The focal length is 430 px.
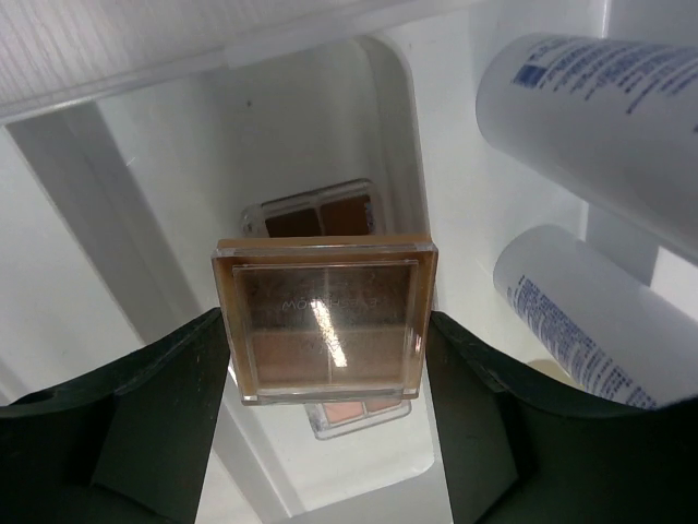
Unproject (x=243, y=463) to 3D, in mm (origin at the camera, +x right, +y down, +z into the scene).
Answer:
(-55, 106, 232)

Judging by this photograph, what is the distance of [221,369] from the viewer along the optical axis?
0.444 feet

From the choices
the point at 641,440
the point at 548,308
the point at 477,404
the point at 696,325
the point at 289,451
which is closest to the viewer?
the point at 641,440

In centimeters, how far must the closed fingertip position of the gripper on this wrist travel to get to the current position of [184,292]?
6.2

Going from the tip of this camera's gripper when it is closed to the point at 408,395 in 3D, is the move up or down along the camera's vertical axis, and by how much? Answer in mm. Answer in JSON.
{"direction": "down", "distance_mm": 27}

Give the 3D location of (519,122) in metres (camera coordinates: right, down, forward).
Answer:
(0.057, -0.047, 0.137)

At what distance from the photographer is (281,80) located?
13.7 cm

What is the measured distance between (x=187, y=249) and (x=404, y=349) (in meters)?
0.09

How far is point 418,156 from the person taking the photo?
0.489 feet

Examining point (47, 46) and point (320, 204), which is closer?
point (47, 46)

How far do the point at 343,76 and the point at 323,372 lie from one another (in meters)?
0.10

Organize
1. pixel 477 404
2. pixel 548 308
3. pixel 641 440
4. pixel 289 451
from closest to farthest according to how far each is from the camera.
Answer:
pixel 641 440, pixel 477 404, pixel 548 308, pixel 289 451

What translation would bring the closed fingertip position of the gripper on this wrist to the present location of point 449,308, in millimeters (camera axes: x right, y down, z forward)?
(56, 2, 57)

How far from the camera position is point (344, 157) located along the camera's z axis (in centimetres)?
15.5

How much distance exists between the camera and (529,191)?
0.595ft

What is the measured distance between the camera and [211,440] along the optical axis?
0.12 m

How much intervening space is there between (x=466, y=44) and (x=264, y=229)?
0.10 metres

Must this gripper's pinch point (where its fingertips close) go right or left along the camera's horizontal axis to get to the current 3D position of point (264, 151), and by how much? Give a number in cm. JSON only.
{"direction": "left", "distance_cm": 2.2}

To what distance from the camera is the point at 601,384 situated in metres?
0.14

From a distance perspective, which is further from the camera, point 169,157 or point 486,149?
point 486,149

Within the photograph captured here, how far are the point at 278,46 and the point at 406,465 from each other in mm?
245

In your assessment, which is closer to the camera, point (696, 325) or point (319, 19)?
point (319, 19)

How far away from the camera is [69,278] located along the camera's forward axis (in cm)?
15.8

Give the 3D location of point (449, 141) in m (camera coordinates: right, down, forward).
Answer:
(0.040, -0.049, 0.163)

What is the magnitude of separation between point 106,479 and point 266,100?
0.375 ft

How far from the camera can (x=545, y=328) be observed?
0.17m

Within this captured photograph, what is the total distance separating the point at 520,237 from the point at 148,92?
0.517 feet
